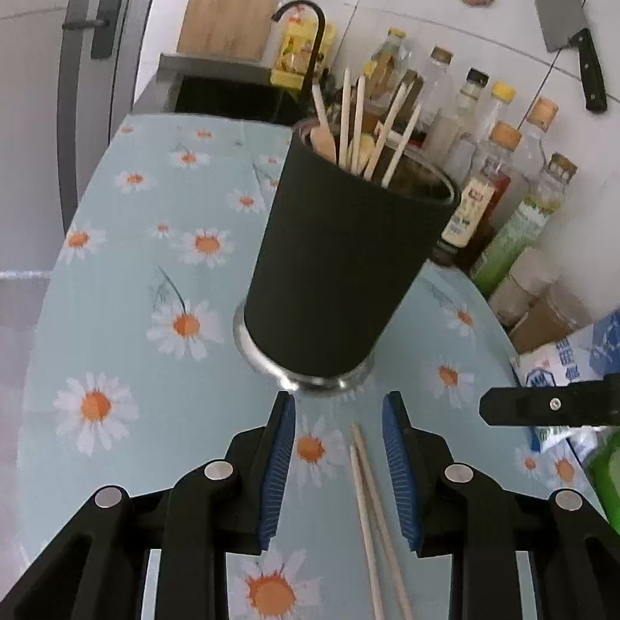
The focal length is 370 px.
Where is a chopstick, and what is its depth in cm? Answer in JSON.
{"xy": [357, 436], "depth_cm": 25.4}
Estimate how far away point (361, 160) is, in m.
0.237
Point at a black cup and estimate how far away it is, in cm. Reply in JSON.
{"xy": [344, 250], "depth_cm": 19.2}
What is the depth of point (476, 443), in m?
0.285
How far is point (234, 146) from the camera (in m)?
0.528
